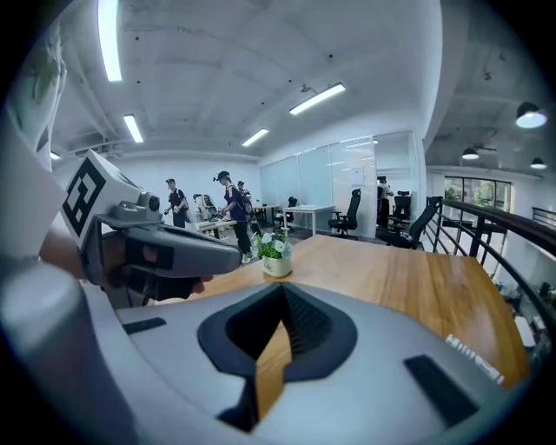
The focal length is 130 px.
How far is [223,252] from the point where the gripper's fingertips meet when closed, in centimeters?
5.0

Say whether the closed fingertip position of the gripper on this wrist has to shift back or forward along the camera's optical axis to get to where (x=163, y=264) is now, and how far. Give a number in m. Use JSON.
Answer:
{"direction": "back", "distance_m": 0.028}

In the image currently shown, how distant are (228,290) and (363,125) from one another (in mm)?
3641

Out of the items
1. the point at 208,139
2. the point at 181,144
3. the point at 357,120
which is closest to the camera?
the point at 357,120

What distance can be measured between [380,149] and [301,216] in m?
3.09

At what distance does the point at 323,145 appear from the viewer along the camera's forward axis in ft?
10.26

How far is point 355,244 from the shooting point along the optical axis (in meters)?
0.69

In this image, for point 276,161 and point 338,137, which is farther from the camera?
point 276,161

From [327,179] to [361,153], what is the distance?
1.07 meters

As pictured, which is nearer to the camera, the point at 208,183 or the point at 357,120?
the point at 357,120

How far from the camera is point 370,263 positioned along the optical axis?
0.48 meters

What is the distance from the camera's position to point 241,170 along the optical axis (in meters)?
4.95

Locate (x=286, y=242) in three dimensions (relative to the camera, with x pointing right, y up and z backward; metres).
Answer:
(0.016, -0.086, -0.477)

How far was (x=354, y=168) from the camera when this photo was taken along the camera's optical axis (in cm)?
271.4

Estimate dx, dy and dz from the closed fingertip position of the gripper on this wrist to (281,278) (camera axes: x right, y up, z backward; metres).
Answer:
(0.007, -0.173, -0.360)

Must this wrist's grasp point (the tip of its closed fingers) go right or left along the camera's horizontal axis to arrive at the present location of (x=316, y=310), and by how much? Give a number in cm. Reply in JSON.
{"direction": "right", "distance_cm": 2.7}

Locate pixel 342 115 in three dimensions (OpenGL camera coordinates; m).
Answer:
(1.481, 2.527, -2.520)

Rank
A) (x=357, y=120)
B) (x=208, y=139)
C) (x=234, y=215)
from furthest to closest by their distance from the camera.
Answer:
1. (x=208, y=139)
2. (x=357, y=120)
3. (x=234, y=215)

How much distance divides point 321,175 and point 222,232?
11.181ft

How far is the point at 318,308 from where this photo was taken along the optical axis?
65 mm

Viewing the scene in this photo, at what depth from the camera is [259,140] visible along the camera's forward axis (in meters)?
4.57

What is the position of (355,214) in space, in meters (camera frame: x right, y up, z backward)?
(1.484, 0.089, -2.423)

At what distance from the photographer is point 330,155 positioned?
306.3cm

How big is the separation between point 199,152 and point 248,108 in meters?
2.19

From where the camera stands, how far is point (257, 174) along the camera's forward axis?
209.53 inches

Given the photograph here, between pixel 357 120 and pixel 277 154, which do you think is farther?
pixel 277 154

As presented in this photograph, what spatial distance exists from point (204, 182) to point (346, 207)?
4.58m
